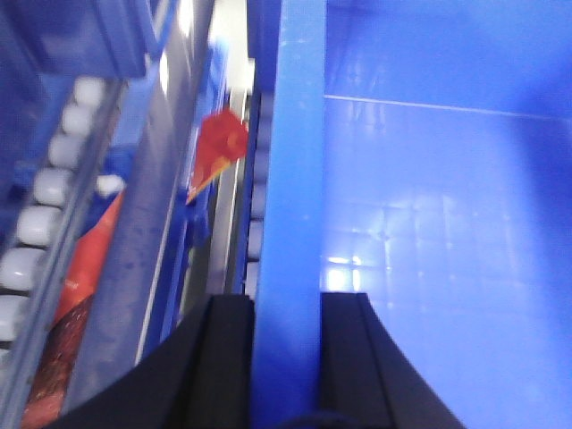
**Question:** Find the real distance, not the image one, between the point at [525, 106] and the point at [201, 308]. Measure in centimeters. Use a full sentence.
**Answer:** As the crow flies, the point at [525, 106] to the point at [201, 308] is 31.3 cm.

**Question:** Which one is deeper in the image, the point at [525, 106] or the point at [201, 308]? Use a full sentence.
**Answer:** Looking at the point at [201, 308] and the point at [525, 106], the one further back is the point at [525, 106].

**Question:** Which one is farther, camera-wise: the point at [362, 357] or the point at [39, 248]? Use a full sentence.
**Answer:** Comparing the point at [362, 357] with the point at [39, 248], the object at greater depth is the point at [39, 248].

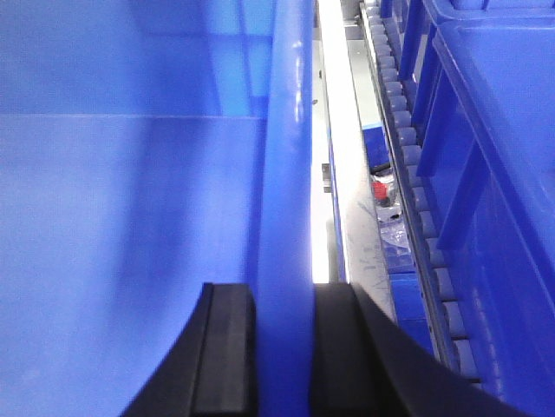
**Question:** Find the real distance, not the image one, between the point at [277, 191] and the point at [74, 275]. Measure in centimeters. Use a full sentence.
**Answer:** As the crow flies, the point at [277, 191] to the point at [74, 275] is 20.0 cm.

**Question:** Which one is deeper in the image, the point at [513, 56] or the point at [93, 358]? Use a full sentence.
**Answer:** Looking at the point at [93, 358] and the point at [513, 56], the one further back is the point at [513, 56].

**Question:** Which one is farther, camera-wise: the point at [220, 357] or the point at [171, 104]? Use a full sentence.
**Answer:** Comparing the point at [220, 357] with the point at [171, 104], the object at greater depth is the point at [171, 104].

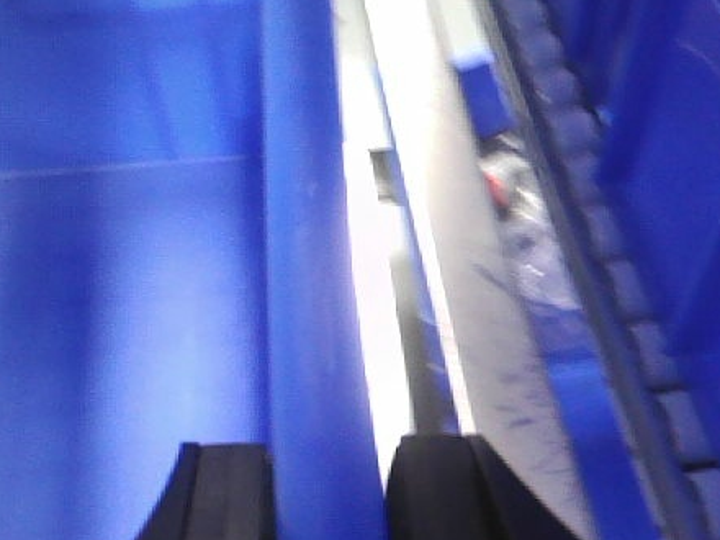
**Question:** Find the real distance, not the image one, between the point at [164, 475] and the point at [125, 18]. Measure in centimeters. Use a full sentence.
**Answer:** As the crow flies, the point at [164, 475] to the point at [125, 18] is 15.8 cm.

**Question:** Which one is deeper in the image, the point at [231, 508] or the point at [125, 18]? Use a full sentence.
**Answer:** Looking at the point at [125, 18] and the point at [231, 508], the one further back is the point at [125, 18].

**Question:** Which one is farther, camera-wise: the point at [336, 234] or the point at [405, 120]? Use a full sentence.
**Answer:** Comparing the point at [336, 234] with the point at [405, 120], the object at greater depth is the point at [405, 120].

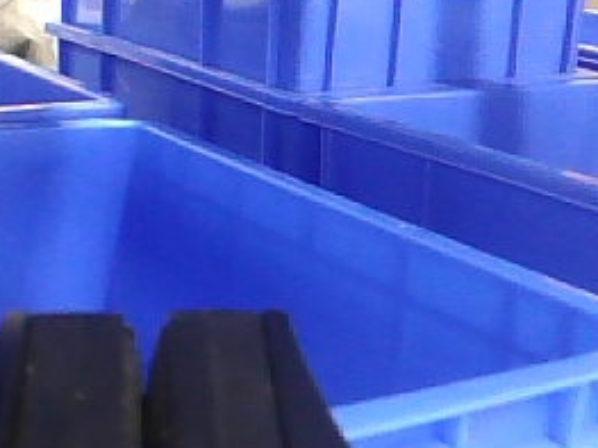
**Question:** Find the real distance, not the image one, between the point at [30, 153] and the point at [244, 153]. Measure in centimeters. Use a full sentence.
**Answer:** As the crow flies, the point at [30, 153] to the point at [244, 153] is 24.6 cm.

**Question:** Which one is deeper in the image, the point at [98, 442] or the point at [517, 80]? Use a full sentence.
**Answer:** Looking at the point at [517, 80] and the point at [98, 442], the one further back is the point at [517, 80].

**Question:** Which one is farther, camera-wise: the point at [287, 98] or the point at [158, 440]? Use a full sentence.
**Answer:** Comparing the point at [287, 98] with the point at [158, 440], the object at greater depth is the point at [287, 98].

